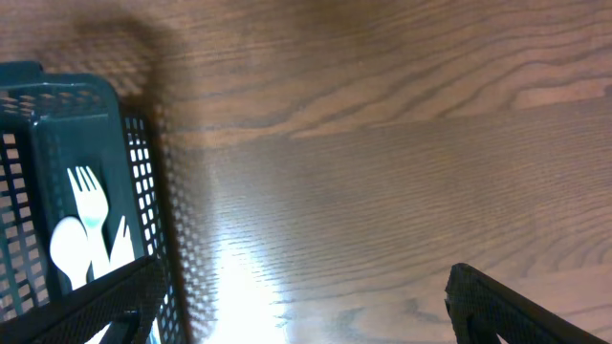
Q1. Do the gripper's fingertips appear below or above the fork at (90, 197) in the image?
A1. Below.

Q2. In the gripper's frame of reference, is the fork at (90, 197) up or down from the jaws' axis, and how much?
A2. Down 6.4cm.

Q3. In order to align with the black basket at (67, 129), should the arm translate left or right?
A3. Left.

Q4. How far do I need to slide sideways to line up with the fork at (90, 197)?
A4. Left 19.0cm.

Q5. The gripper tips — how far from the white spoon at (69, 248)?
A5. ~27.3cm.

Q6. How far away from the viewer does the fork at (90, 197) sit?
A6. ~27.3cm.

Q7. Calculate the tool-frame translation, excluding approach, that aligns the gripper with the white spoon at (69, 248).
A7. Left 20.7cm, down 10.4cm.

